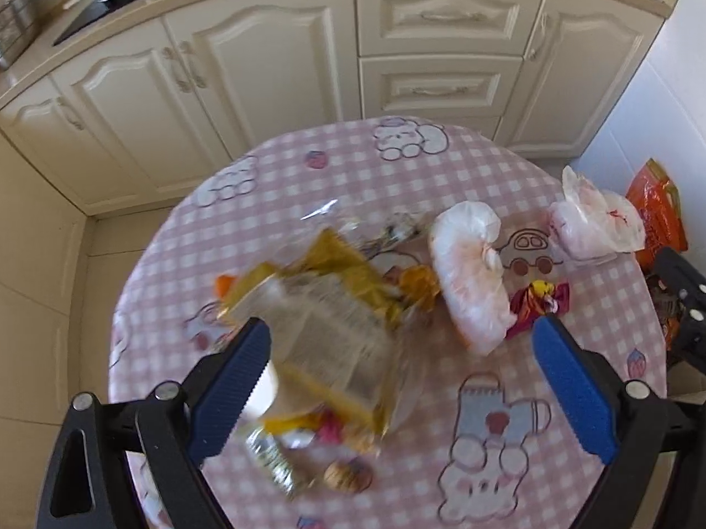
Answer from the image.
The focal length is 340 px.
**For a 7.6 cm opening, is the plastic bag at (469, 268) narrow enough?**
yes

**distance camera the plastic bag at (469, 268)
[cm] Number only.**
25

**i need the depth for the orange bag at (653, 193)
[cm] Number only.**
74

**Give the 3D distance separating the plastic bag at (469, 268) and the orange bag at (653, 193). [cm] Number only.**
81

